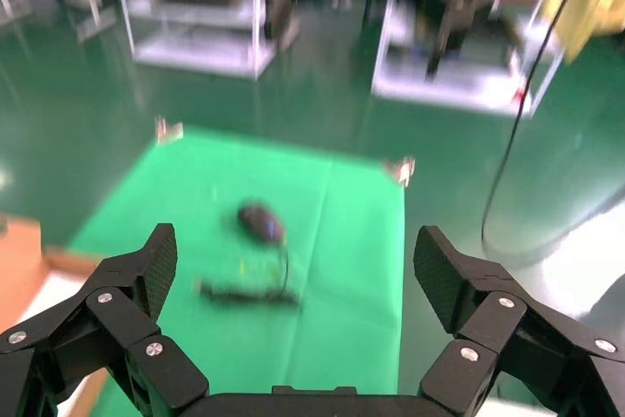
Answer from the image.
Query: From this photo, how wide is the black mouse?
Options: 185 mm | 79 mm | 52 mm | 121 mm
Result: 52 mm
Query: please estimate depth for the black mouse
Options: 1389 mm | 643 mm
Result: 643 mm
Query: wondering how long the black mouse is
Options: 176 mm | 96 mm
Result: 96 mm
